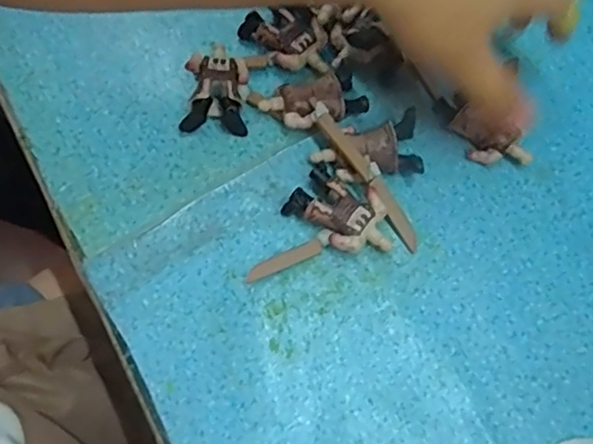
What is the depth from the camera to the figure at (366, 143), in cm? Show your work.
Edge pixels: (313, 152), (411, 138)
True span across the line of sight ≈ 5.6 cm
Span in the image = √((411 - 313)² + (152 - 138)²) = 99 px
Focal length ≈ 580 px
Distance from the camera = focal length · true span / span in the image = 580 · 5.6 / 99 = 32.8 cm
